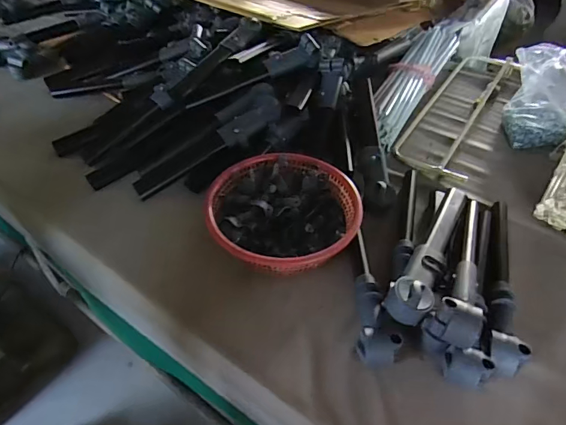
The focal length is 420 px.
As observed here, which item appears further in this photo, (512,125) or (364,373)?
(512,125)

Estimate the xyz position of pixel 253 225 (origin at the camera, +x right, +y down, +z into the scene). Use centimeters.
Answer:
(-5.8, 2.6, 84.1)

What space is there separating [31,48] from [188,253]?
1.069 m

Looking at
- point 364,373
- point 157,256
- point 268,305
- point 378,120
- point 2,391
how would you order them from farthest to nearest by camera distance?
point 2,391
point 378,120
point 157,256
point 268,305
point 364,373

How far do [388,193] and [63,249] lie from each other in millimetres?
745

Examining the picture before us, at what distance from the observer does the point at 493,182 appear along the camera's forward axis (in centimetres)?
103.1

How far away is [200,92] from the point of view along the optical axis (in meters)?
1.073

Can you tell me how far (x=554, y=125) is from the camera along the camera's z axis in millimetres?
1111

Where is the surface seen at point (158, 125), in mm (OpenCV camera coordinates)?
(-314, -220, 1063)

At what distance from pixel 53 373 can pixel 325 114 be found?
4.152ft

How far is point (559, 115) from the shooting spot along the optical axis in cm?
111.7

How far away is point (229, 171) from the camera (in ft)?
2.959

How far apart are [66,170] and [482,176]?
1.026 meters

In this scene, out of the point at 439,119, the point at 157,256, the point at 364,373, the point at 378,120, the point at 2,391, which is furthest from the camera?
the point at 2,391

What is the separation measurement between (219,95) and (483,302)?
29.92 inches

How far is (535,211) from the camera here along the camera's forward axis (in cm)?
90.9

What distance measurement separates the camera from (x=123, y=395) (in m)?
1.447

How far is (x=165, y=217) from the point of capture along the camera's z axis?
960mm

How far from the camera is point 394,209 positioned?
0.926m

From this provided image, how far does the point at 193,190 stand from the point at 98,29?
0.946m

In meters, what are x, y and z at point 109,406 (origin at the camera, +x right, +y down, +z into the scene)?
(-0.591, 0.658, 1.433)

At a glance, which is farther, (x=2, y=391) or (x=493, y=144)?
(x=2, y=391)

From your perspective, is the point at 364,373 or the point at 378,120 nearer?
the point at 364,373
